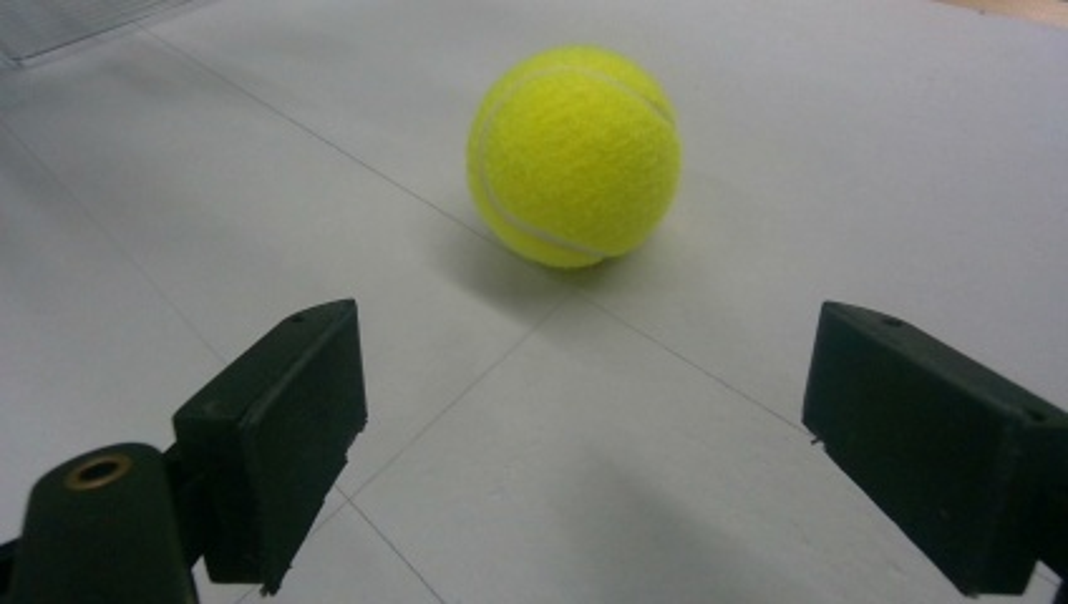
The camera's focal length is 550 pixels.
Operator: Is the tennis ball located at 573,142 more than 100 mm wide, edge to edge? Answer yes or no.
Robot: No.
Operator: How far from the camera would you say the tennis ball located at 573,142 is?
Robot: 5.6 in.
